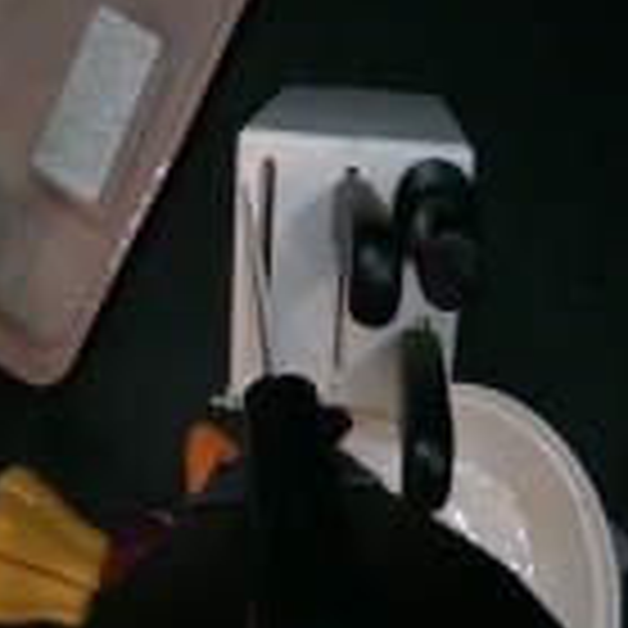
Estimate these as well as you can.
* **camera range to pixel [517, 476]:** 297 mm
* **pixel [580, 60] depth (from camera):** 373 mm
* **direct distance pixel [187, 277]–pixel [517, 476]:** 171 mm
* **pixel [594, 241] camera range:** 353 mm
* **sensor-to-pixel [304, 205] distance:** 227 mm
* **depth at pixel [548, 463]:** 280 mm
